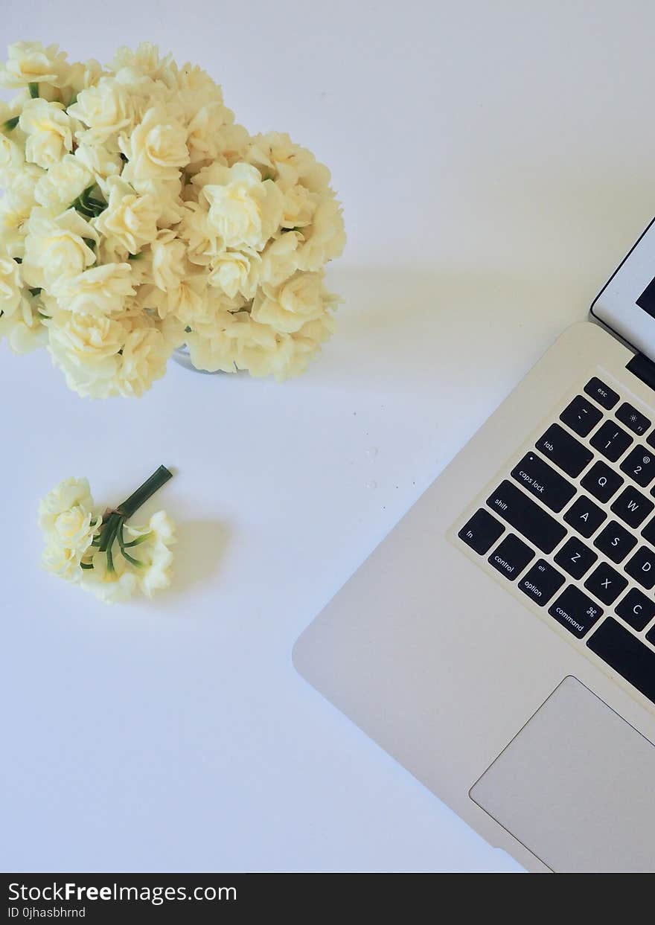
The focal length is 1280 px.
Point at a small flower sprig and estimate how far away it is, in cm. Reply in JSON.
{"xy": [106, 540], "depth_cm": 62.0}
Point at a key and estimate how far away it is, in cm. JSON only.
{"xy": [526, 517], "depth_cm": 60.0}
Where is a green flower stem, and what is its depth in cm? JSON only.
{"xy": [144, 491], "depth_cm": 63.5}
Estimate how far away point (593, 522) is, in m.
0.599
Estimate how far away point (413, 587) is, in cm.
60.5
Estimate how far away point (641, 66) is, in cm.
67.0
